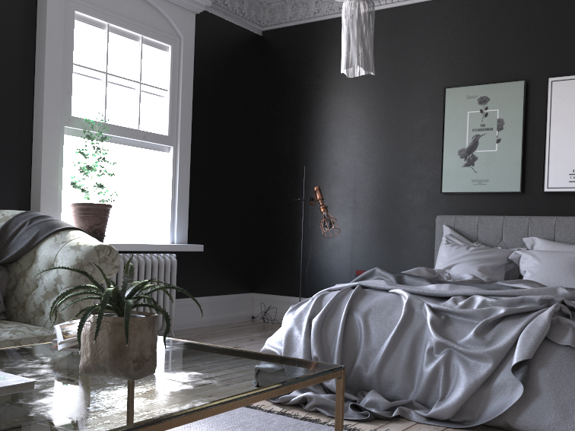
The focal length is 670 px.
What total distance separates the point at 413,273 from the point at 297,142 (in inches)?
119

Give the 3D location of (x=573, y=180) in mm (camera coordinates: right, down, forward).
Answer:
(2578, -312, 6277)

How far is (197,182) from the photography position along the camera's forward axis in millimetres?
7313

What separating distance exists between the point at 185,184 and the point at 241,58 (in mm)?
1902

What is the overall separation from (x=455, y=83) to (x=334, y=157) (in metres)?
1.53

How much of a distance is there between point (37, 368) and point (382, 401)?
7.64ft

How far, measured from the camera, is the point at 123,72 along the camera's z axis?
628 centimetres

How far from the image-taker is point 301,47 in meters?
7.99

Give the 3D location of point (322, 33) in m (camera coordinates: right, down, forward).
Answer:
(0.40, -2.08, 7.84)

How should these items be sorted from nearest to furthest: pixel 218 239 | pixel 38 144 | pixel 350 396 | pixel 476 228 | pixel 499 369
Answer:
pixel 499 369
pixel 350 396
pixel 38 144
pixel 476 228
pixel 218 239

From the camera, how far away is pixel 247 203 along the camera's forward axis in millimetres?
8093

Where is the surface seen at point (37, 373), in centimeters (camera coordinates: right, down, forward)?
(-78, 49, 204)

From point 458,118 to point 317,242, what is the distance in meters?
2.05

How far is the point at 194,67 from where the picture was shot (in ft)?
23.8

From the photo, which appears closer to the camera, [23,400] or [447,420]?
[23,400]

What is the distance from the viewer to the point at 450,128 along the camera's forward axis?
22.7 ft

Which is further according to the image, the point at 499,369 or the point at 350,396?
the point at 350,396

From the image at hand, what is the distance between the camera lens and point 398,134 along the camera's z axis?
7.27 metres

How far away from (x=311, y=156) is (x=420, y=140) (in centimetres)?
131

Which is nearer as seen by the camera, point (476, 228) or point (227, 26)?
point (476, 228)

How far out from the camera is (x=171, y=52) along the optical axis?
6799 mm

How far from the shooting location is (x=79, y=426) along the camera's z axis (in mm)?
1508

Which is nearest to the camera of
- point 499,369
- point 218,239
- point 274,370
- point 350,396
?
point 274,370
